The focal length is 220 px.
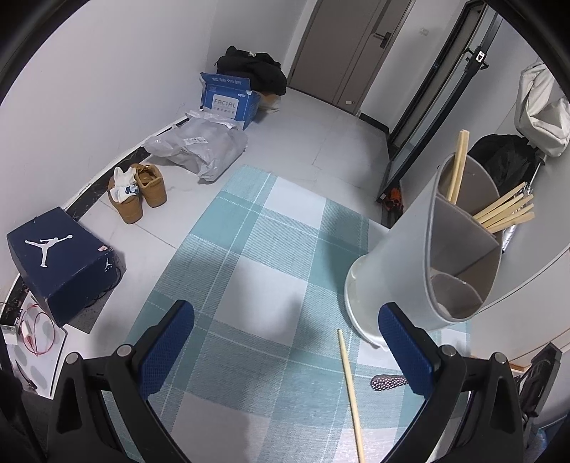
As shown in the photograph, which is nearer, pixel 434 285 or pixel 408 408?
pixel 434 285

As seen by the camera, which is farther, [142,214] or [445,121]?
[445,121]

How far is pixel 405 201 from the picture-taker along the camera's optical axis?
3.373ft

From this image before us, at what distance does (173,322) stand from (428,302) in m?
0.153

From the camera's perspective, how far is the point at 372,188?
1.180 m

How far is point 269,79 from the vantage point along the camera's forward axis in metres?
0.895

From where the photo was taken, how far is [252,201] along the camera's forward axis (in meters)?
0.263

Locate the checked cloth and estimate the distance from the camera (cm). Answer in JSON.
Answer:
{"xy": [249, 249], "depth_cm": 22.6}

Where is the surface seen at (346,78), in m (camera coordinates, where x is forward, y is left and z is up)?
(1.736, -0.647, 1.699)

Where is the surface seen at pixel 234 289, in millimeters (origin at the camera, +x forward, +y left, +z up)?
(198, 46, -43)

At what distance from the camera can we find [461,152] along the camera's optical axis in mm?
117

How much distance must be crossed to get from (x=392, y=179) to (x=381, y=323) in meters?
1.072

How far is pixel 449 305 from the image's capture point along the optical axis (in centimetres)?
13.7

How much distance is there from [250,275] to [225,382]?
104 mm

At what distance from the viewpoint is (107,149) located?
1.885ft

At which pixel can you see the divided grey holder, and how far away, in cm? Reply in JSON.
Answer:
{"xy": [395, 271], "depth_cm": 14.9}

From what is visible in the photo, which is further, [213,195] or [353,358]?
[213,195]

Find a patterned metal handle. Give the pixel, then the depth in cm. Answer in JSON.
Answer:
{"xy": [388, 382], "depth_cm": 18.3}

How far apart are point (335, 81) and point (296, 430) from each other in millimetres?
2548

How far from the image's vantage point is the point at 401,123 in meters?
1.664
